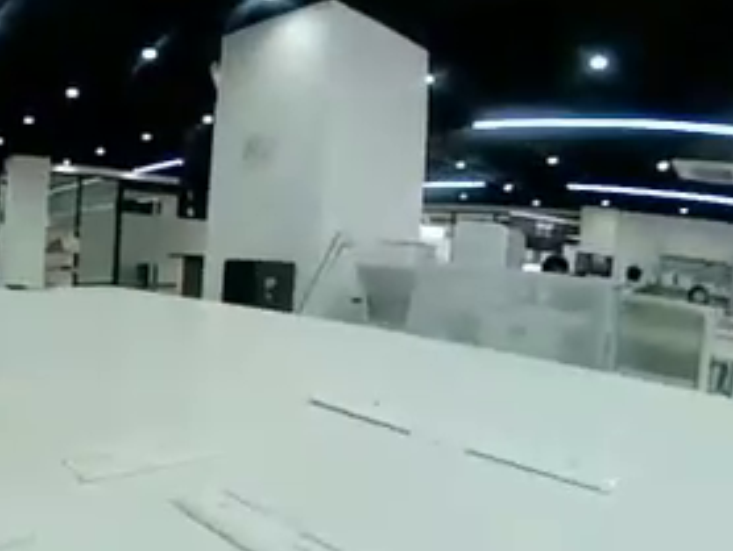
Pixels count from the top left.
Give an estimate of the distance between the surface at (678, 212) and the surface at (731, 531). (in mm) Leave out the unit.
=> 6349
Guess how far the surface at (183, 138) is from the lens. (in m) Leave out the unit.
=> 5.102
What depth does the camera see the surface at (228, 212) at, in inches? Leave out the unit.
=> 133.3
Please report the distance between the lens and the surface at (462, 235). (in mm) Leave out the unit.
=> 2577
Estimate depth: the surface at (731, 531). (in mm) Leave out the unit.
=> 285
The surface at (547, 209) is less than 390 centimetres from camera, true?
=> no
